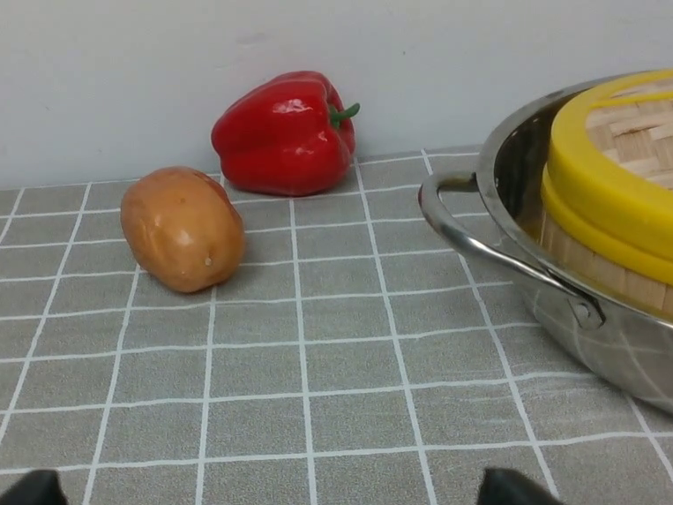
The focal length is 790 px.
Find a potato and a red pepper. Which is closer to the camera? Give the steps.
Potato: at (182, 222), depth ≈ 41.4 cm
Red pepper: at (283, 135), depth ≈ 48.9 cm
Comparison: 41.4 < 48.9
Closer to the camera: potato
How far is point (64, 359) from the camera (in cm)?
40.5
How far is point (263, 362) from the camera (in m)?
0.387
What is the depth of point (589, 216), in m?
0.319
